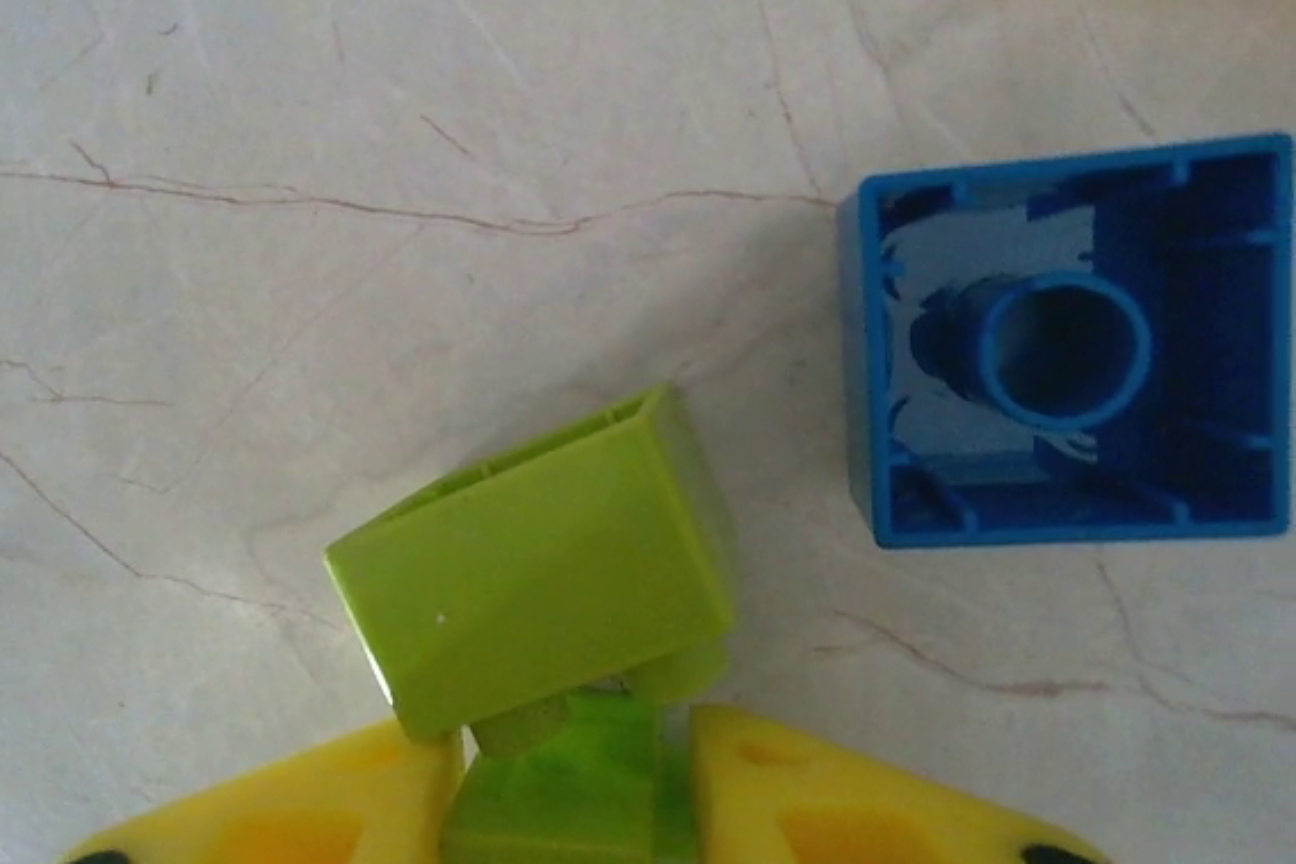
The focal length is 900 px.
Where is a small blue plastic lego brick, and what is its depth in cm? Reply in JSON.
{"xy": [1064, 324], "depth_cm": 8.2}
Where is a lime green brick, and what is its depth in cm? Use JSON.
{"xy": [562, 564], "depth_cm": 7.4}
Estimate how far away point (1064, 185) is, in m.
0.078
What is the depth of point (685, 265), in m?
0.100
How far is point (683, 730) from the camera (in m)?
0.102
